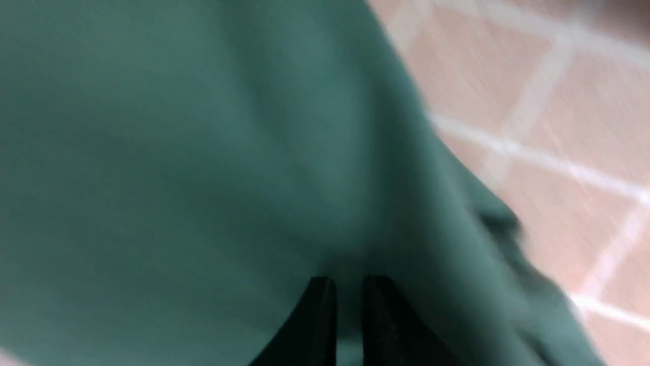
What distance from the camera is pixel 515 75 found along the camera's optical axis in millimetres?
130

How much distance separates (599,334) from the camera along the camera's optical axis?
141mm

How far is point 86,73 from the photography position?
0.12m

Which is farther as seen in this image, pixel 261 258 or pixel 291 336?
pixel 261 258

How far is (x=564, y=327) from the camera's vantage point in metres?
0.13

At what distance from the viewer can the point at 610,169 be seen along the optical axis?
13.3cm

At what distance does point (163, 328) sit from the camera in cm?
13.1

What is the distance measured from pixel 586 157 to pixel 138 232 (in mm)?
128

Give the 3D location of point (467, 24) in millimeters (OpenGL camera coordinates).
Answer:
(36, 45, -125)

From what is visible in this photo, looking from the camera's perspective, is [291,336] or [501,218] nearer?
[291,336]

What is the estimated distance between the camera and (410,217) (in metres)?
0.12

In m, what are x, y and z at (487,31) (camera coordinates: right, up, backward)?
(0.042, 0.044, -0.127)

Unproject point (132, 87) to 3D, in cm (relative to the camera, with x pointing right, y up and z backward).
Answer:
(-5.4, 2.8, -12.4)

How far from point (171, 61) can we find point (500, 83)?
90mm

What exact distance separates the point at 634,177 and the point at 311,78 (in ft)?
0.32

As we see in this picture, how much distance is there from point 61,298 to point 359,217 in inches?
3.39

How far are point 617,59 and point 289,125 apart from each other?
0.303 ft

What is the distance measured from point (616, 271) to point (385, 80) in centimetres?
9.0

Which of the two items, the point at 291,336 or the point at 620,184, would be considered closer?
the point at 291,336

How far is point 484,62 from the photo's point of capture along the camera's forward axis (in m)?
0.13

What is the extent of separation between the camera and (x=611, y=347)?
0.14 metres
